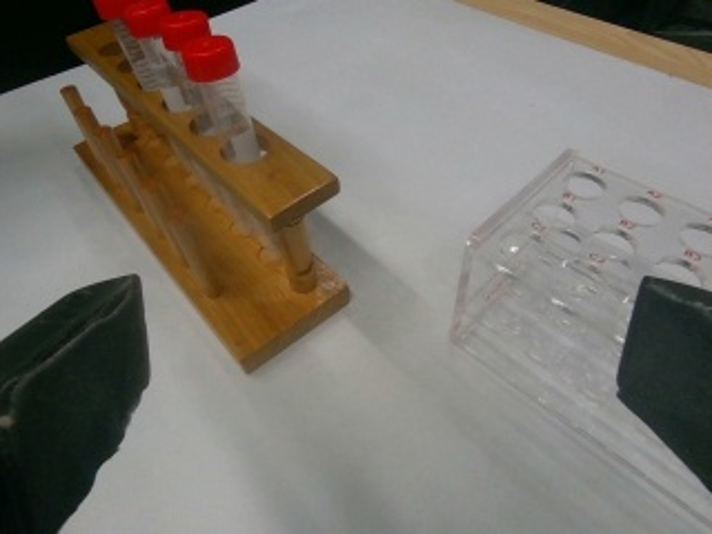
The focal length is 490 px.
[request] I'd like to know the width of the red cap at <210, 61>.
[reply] 1.9 centimetres
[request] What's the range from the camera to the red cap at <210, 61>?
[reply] 18.1 centimetres
